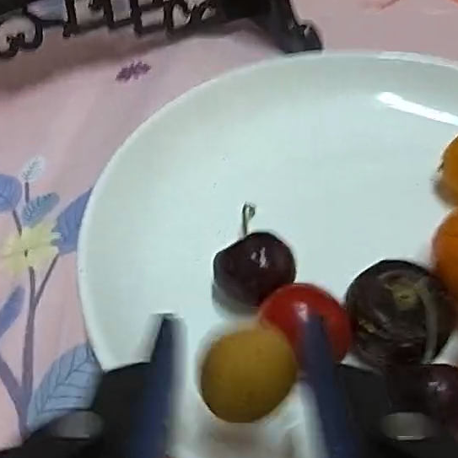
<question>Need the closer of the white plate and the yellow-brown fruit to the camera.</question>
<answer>The yellow-brown fruit sits closer.</answer>
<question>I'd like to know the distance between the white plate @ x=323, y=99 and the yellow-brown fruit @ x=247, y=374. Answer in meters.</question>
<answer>I'd say 0.20 meters.</answer>
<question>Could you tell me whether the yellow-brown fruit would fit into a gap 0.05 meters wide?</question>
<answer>Yes.</answer>
